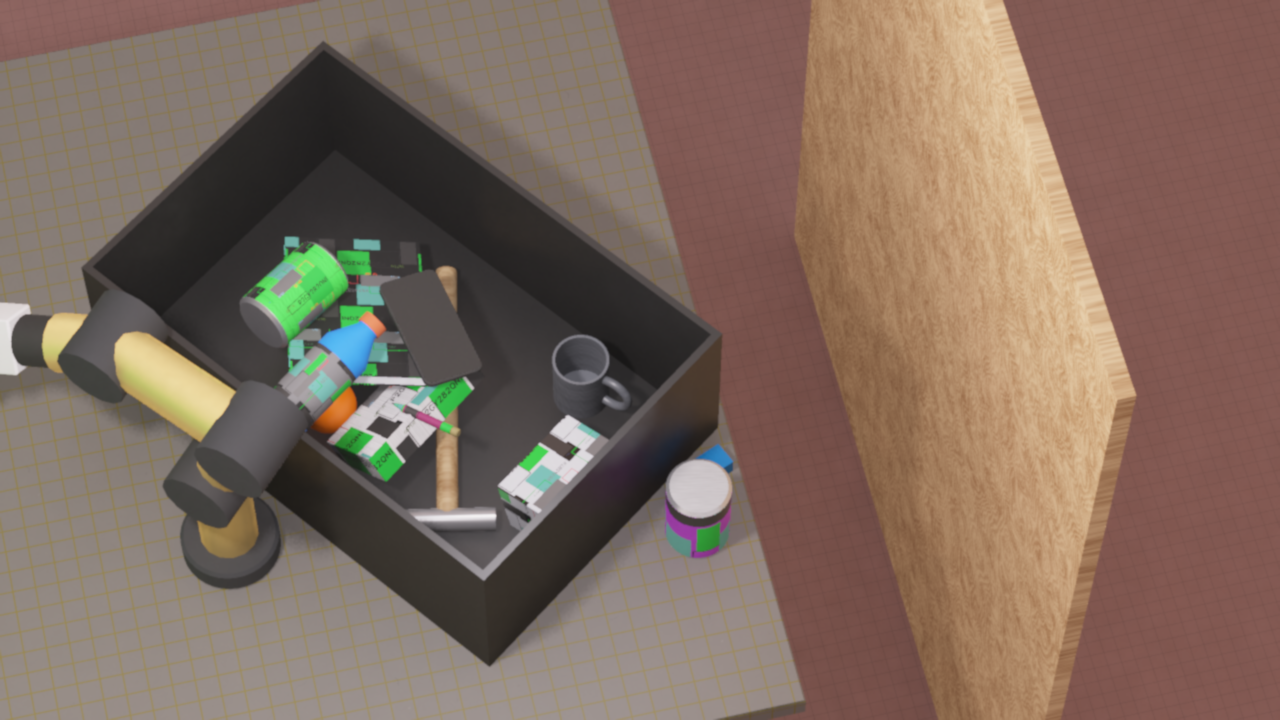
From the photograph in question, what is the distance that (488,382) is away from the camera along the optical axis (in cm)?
468.7

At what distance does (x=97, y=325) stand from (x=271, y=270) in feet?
1.317

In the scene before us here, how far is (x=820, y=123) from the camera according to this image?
210.64 inches

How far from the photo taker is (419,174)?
4.717 m

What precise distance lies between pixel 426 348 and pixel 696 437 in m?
0.327

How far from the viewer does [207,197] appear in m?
4.639

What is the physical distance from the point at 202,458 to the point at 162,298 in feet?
1.510

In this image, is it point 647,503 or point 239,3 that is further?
point 239,3

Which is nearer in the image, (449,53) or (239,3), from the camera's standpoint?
(449,53)

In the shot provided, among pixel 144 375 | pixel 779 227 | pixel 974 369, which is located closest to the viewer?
pixel 144 375

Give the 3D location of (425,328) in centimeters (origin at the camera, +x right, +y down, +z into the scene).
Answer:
(-24.4, -3.6, 458.5)

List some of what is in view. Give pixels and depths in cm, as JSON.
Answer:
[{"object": "mug", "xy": [584, 378], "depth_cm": 468.6}]

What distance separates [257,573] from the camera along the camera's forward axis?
4544 millimetres

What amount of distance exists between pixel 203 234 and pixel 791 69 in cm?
142.9

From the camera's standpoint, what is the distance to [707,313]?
568.5 cm

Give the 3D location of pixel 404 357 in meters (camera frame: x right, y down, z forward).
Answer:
(-0.268, -0.003, 4.584)

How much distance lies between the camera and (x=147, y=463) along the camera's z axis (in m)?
4.636

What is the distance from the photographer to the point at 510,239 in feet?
15.316
